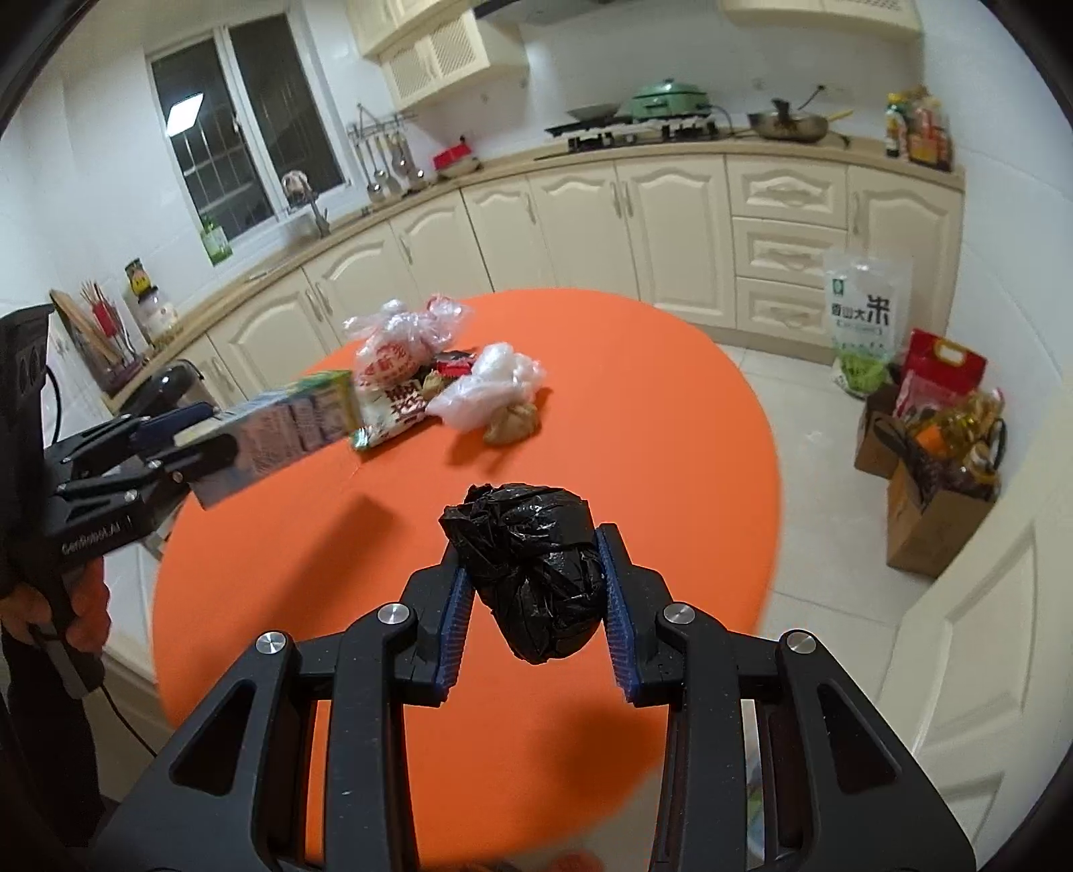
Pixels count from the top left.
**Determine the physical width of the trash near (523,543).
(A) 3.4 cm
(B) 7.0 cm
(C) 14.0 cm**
(A) 3.4 cm

